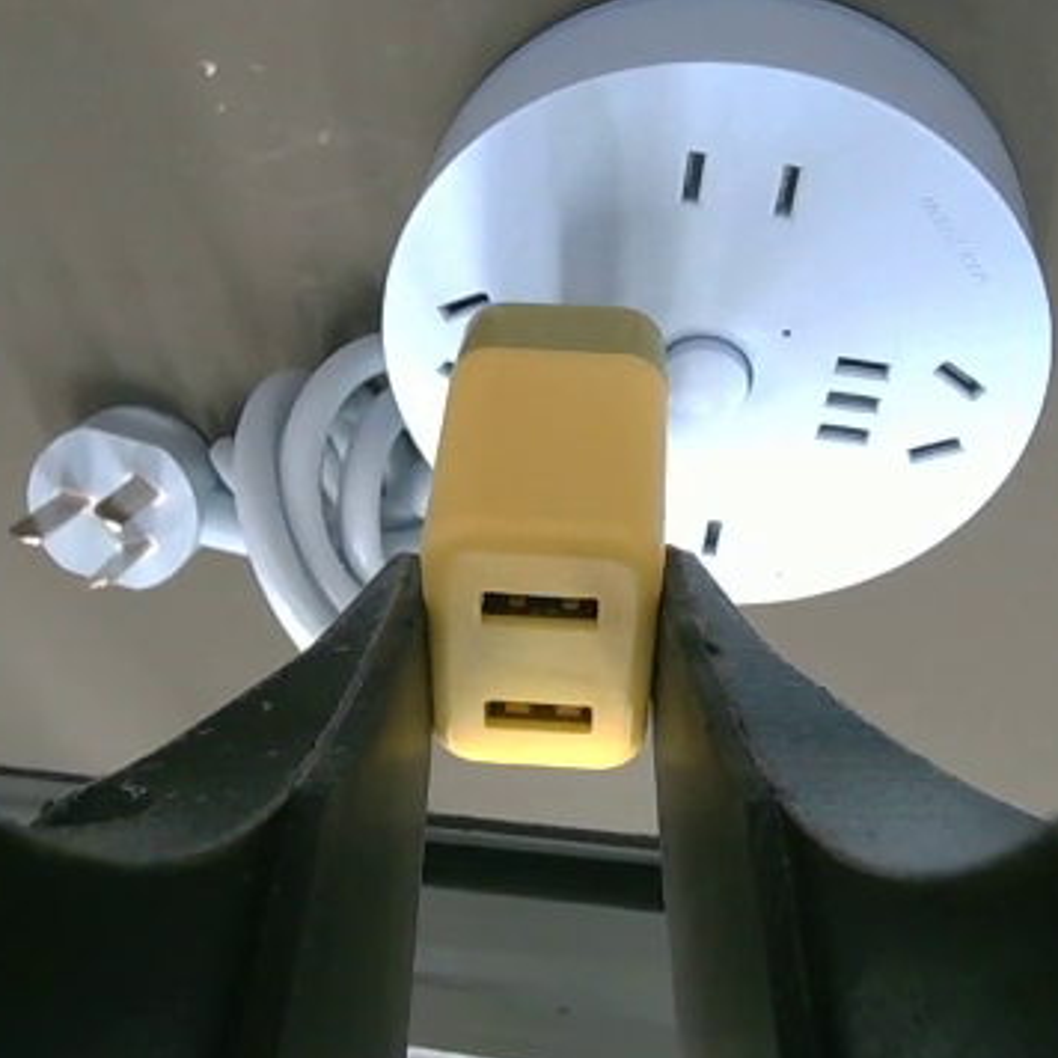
- Suppose a haze effect is added that grows stronger toward the bottom of the picture; which of the yellow adapter or the round white socket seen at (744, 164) looks hazier?
- the yellow adapter
- For someone looking through this camera's viewfinder, is the round white socket on their right or left?
- right
- If you sort the yellow adapter and the round white socket by x ascending, which is at index 0, the yellow adapter or the round white socket?
- the yellow adapter
